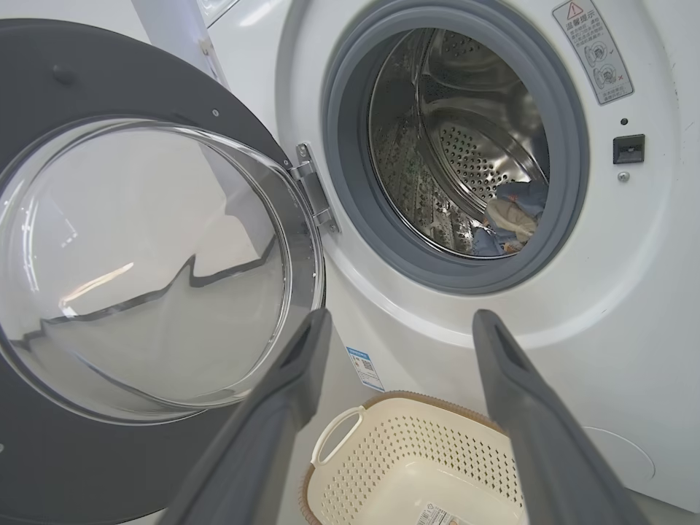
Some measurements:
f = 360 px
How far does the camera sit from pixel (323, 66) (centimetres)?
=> 40.6 cm
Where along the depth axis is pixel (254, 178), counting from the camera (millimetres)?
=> 429 mm
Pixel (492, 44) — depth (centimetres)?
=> 26.6 cm
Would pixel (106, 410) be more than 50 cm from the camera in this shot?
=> no
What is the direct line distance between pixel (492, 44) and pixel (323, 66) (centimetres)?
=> 20.7 cm
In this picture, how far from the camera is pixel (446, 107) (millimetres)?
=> 591 mm
